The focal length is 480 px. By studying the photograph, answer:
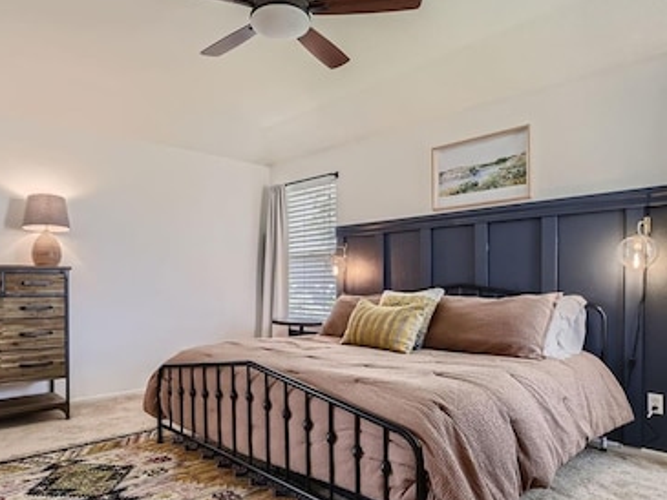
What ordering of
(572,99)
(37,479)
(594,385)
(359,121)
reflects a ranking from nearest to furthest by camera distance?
1. (37,479)
2. (594,385)
3. (572,99)
4. (359,121)

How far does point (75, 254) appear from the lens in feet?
13.8

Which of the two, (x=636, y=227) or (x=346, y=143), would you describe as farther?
(x=346, y=143)

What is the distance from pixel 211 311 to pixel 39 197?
216cm

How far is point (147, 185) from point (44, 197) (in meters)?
1.14

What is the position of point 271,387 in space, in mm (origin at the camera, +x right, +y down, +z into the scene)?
(-322, 694, 2357)

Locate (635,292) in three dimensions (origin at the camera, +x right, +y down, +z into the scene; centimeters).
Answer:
(188, 29, 333)

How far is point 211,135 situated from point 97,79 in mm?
1393

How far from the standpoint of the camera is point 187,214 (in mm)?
5092

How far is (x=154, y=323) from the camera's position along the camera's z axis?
474 centimetres

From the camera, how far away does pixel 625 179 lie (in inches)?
135

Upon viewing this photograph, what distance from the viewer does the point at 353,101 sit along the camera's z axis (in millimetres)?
4488

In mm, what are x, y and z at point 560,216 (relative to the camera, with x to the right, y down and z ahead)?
(1534, -217, 3612)

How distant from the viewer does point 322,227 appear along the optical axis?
17.2 feet

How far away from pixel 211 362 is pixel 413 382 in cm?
122

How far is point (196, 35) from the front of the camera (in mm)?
3317

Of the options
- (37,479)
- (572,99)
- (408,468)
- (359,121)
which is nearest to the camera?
(408,468)

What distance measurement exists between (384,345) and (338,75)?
2.26 m

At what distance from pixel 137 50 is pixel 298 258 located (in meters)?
2.74

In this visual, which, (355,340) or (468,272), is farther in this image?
(468,272)

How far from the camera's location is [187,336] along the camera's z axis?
5.01 m

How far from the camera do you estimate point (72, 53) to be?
3382 mm

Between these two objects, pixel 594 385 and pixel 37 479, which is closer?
pixel 37 479
